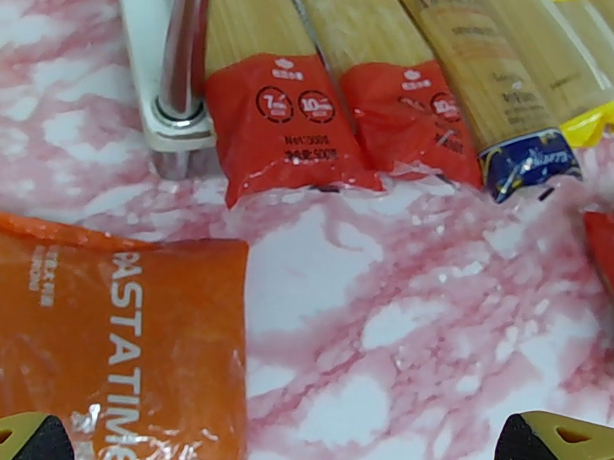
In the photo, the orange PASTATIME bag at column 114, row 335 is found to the left of the gripper.
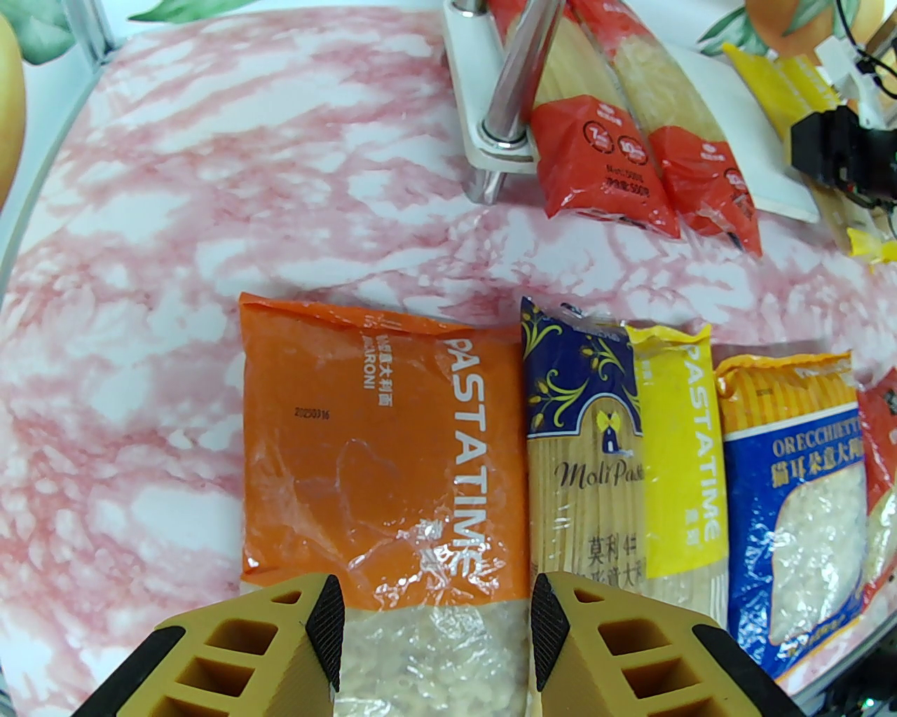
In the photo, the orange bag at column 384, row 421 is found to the left of the gripper.
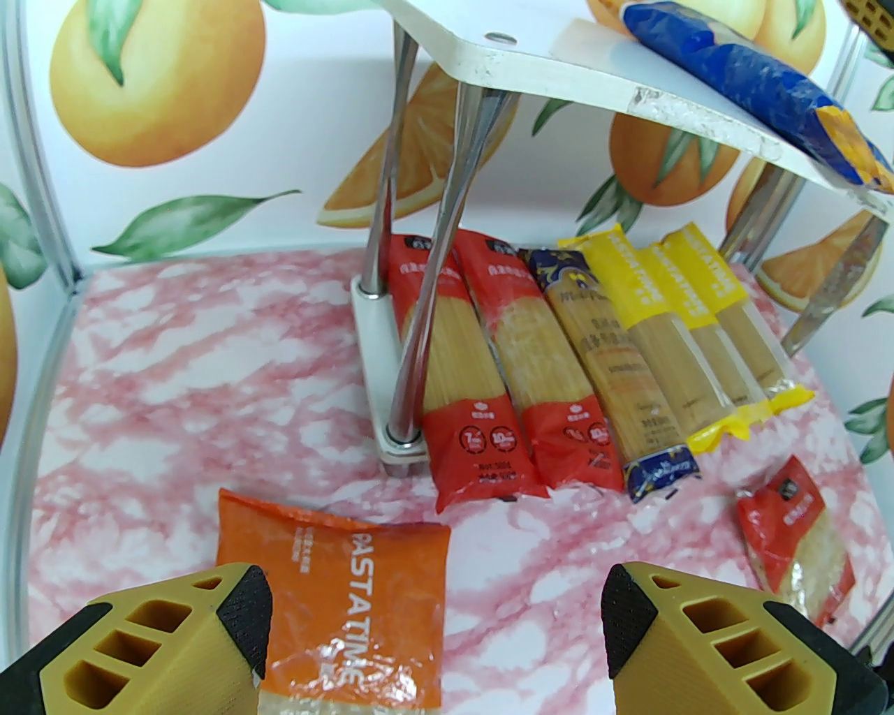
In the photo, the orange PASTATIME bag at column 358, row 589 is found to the left of the gripper.
